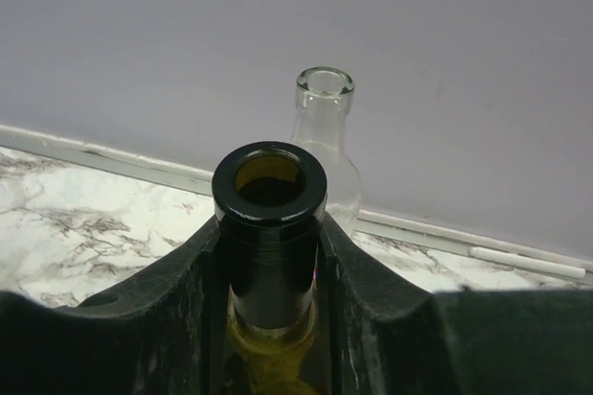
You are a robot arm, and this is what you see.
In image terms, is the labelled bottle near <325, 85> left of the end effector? no
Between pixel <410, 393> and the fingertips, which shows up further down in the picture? pixel <410, 393>
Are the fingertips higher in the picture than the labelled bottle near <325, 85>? no
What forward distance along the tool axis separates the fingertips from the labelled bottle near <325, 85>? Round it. 8 cm
